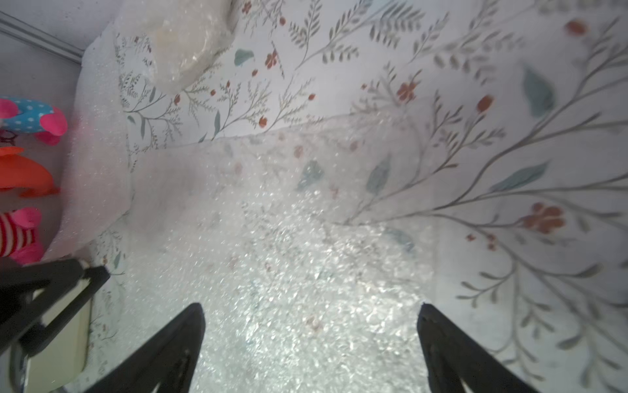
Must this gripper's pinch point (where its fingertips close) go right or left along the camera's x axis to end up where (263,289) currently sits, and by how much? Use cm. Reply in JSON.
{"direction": "left", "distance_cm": 4.7}

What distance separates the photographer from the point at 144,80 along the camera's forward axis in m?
0.37

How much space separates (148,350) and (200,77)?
0.31m

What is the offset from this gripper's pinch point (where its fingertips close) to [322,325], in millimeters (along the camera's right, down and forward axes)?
(9, 50, 84)

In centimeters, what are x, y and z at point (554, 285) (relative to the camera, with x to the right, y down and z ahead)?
(12.9, 4.6, 11.6)

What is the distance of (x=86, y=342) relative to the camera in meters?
0.40

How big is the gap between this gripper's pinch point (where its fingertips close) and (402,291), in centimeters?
8.5

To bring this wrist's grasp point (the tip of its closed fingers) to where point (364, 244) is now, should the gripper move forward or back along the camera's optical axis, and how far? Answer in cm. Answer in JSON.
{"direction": "forward", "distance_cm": 7.2}

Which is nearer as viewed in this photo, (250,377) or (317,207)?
(317,207)

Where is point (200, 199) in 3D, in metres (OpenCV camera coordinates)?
(-0.137, 0.008, 0.271)

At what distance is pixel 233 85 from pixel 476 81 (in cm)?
23.4

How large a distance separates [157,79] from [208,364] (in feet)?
1.05

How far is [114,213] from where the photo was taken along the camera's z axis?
15.04 inches

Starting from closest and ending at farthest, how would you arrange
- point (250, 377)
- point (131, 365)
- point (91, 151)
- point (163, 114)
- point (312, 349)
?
point (131, 365)
point (312, 349)
point (250, 377)
point (163, 114)
point (91, 151)

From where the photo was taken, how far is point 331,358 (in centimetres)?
17.4

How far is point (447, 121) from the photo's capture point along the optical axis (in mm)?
145

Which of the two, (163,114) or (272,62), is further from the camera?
(163,114)

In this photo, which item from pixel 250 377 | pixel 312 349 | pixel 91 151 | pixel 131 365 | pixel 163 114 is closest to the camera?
pixel 131 365

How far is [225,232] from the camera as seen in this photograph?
0.805ft

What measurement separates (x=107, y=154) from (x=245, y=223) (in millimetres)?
365

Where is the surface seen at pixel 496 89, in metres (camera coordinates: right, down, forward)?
(0.113, -0.059, 0.134)

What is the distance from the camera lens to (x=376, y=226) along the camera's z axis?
6.44 inches

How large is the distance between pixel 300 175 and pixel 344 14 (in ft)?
0.44

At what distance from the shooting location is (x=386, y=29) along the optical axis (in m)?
0.17

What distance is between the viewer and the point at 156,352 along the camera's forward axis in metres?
0.07

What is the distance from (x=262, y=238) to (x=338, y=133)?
119mm

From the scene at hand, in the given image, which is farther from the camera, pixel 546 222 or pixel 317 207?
pixel 317 207
